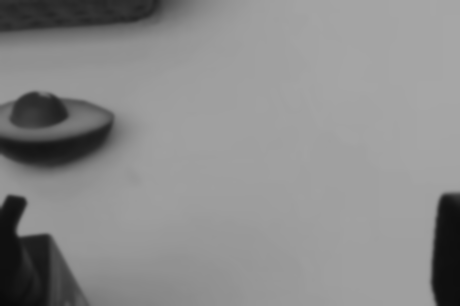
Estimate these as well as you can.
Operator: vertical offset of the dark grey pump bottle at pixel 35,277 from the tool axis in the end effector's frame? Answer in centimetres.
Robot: Estimate: 12.0 cm down.
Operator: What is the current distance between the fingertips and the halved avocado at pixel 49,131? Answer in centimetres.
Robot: Estimated at 32.5 cm.
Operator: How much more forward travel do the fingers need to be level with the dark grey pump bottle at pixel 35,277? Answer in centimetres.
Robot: 13.0 cm forward.
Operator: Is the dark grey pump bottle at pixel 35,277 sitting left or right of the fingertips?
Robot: It's left for the dark grey pump bottle at pixel 35,277.
